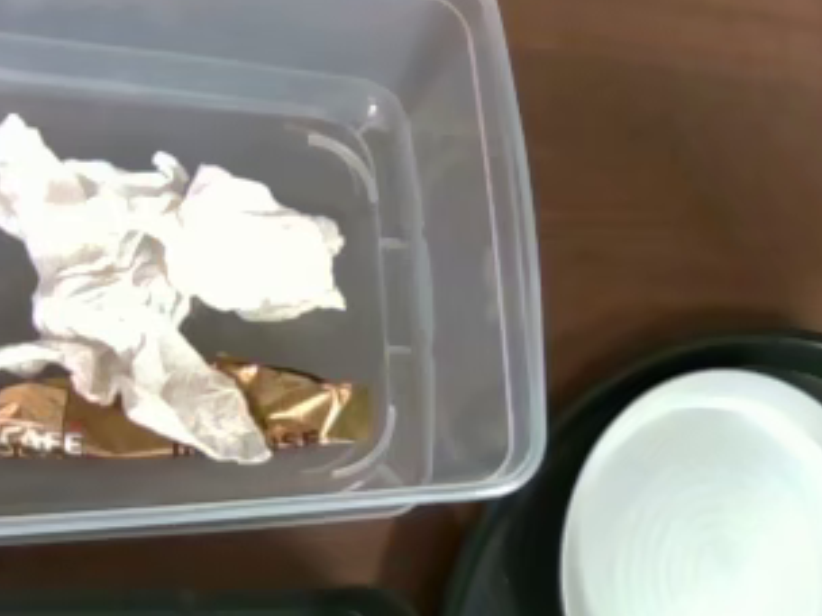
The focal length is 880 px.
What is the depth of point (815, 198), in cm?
48.2
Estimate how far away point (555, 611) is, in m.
0.381
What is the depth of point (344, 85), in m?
0.373
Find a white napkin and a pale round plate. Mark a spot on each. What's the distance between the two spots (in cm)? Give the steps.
White napkin: pixel (139, 239), depth ≈ 31.1 cm
Pale round plate: pixel (734, 571), depth ≈ 41.5 cm
Difference in the image plane ≈ 27.5 cm
Depth difference = 41.5 − 31.1 = 10.4 cm
Total distance = √(difference in the image plane² + depth difference²) = √(27.5² + 10.4²) = 29.4 cm
